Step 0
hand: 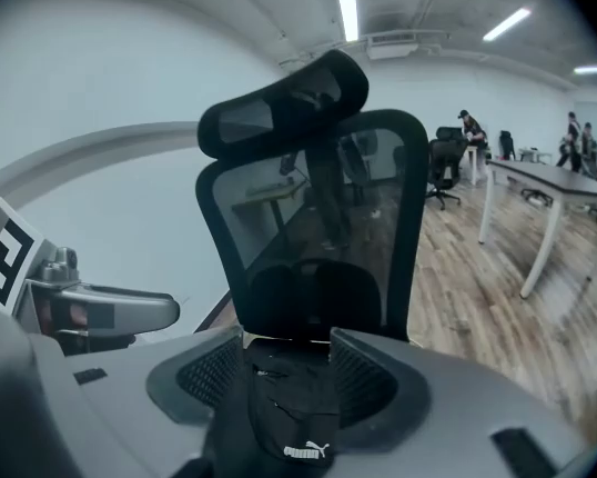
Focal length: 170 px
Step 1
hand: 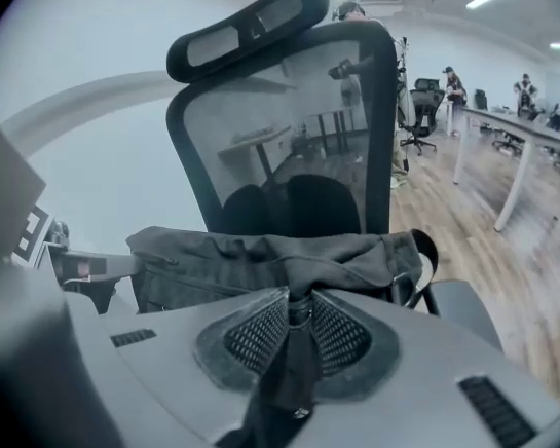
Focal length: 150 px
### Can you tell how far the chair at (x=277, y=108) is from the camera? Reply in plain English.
Measured from the camera, the chair at (x=277, y=108) is 24 cm away.

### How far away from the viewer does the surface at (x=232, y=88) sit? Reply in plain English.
The range from the camera to the surface at (x=232, y=88) is 25 cm.

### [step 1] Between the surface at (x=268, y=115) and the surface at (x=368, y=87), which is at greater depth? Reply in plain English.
Comparing the surface at (x=268, y=115) with the surface at (x=368, y=87), the object at greater depth is the surface at (x=268, y=115).

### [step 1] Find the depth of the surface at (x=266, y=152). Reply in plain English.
Relative to the camera, the surface at (x=266, y=152) sits at a depth of 28 cm.

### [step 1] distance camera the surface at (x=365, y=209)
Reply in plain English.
Seen from the camera, the surface at (x=365, y=209) lies at a depth of 25 cm.

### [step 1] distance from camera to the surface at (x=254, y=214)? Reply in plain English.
In camera coordinates, the surface at (x=254, y=214) has a depth of 34 cm.

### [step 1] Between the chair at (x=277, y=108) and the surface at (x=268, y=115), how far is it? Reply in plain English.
The distance of the surface at (x=268, y=115) from the chair at (x=277, y=108) is about 2 cm.

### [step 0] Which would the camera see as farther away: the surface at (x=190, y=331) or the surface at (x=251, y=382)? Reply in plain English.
For the surface at (x=190, y=331) versus the surface at (x=251, y=382), the deeper object is the surface at (x=190, y=331).

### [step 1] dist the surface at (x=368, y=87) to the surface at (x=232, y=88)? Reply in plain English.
distance from the surface at (x=368, y=87) to the surface at (x=232, y=88) is roughly 26 cm

